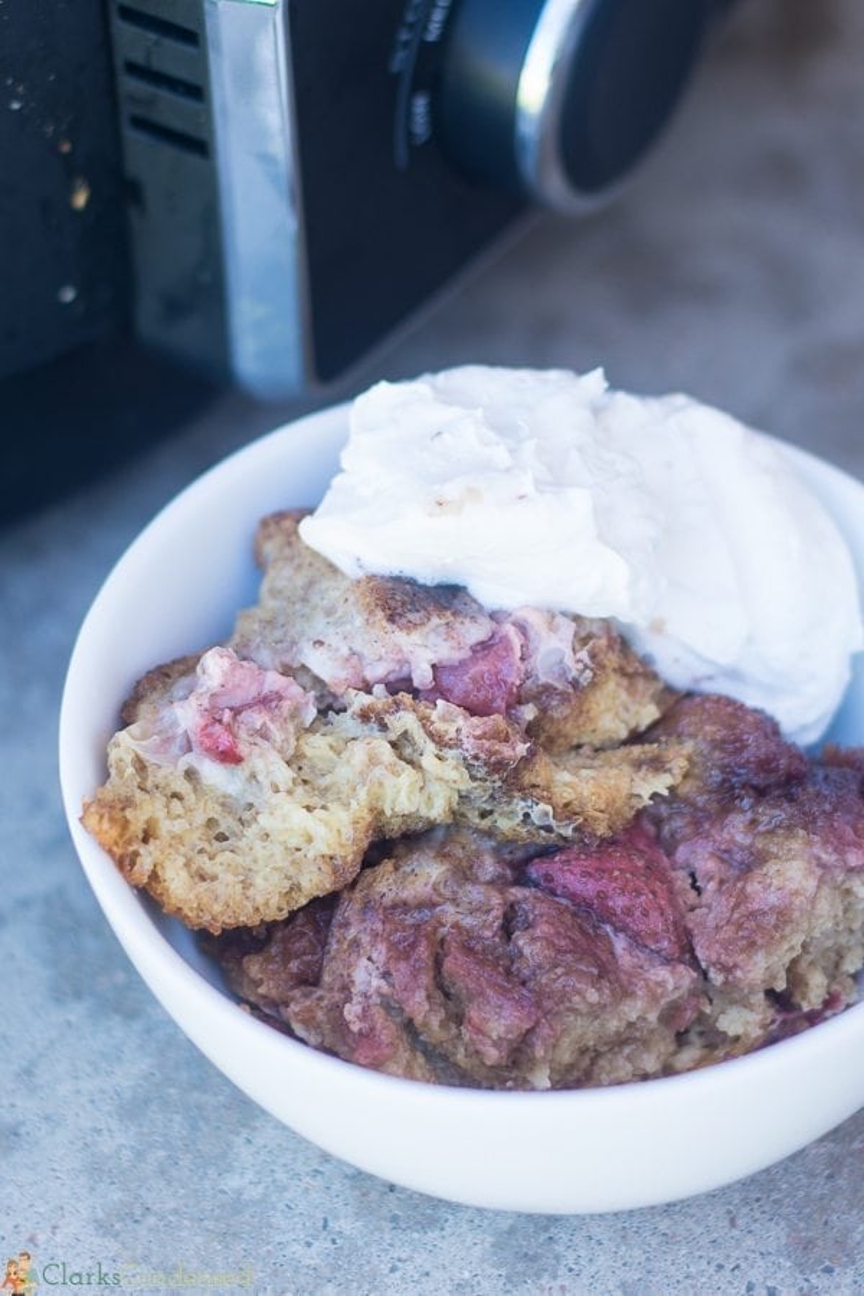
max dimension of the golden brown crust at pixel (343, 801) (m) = 0.09
